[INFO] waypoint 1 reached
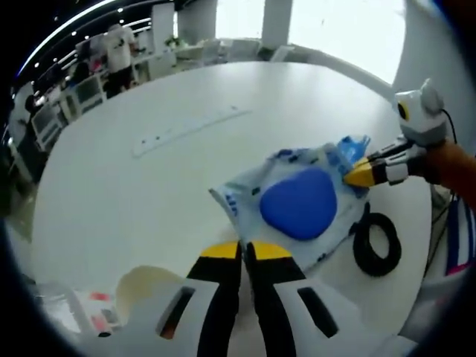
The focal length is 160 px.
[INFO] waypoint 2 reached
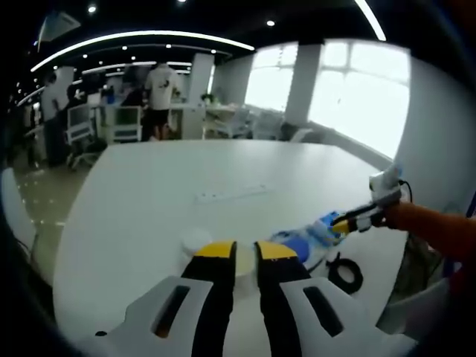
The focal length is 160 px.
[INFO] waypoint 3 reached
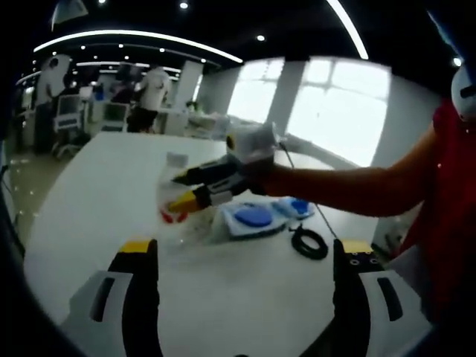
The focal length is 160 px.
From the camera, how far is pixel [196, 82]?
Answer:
4.771 m
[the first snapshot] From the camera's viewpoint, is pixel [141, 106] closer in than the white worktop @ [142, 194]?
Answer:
nope
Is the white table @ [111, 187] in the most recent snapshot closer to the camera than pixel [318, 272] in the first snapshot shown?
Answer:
nope
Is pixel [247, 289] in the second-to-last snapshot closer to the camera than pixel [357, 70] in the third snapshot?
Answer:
yep
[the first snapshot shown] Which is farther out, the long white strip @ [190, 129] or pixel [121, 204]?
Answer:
the long white strip @ [190, 129]
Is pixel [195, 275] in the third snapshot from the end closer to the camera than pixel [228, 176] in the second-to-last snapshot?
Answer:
yep
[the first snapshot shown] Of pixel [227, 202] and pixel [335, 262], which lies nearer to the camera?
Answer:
pixel [227, 202]
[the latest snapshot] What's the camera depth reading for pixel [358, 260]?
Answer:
0.063 m
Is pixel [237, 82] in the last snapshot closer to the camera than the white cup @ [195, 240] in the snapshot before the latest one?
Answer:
nope
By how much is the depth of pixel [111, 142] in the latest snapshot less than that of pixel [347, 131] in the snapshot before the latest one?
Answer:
1.488 m
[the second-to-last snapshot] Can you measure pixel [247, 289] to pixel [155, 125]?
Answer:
2.618 m
